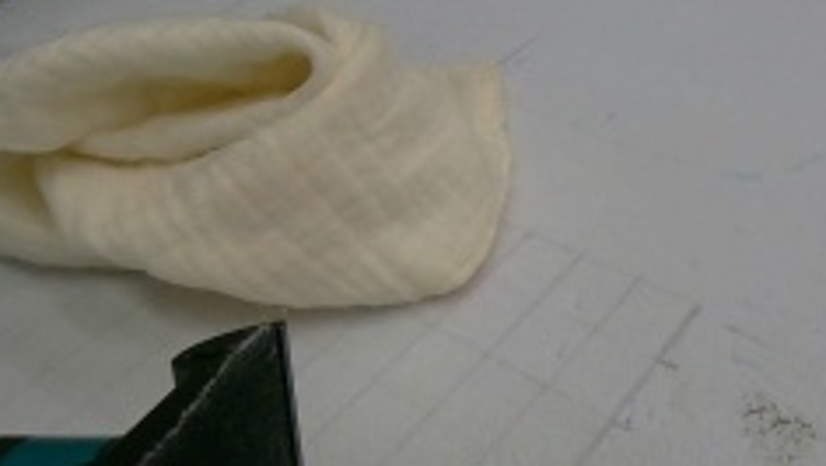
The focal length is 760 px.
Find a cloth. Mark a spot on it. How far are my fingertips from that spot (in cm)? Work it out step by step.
Where the fingertips would meet: at (584, 376), depth ≈ 11.2 cm
Cloth: at (239, 159), depth ≈ 19.8 cm
Forward = object depth - fingertip depth = 19.8 - 11.2 = 8.6 cm
Right of the fingertips ≈ -8.3 cm
Down from the fingertips ≈ -5.1 cm
Straight-line distance = √(forward² + right² + down²) = √(8.6² + (-8.3)² + (-5.1)²) = 13.0 cm
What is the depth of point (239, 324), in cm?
21.8
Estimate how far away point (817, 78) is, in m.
0.30
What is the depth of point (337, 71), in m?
0.20
